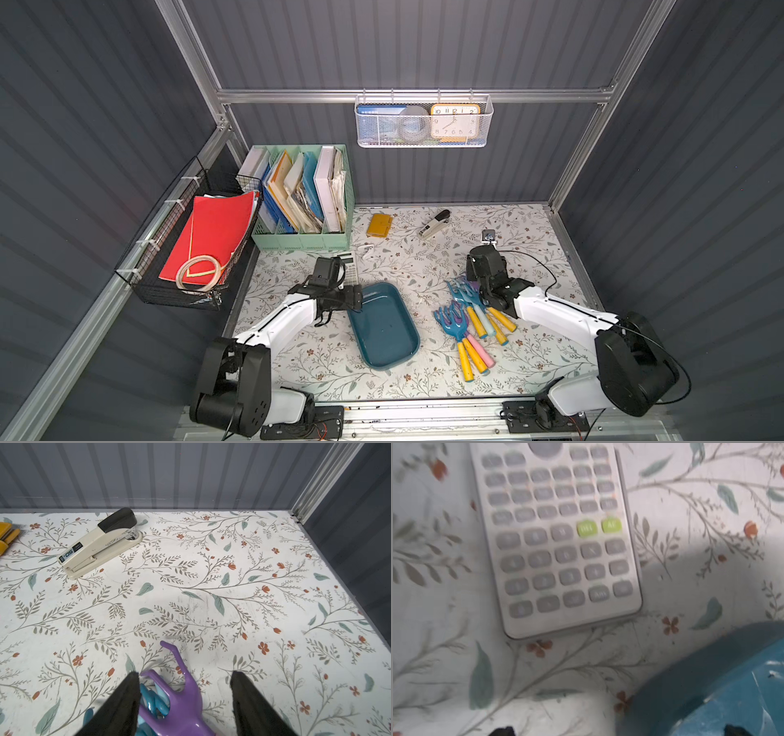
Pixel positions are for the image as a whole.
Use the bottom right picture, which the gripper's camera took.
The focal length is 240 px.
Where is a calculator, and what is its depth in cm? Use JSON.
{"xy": [559, 521], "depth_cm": 12.9}
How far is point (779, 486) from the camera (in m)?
0.173
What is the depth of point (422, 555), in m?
0.130
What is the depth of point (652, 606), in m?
0.153
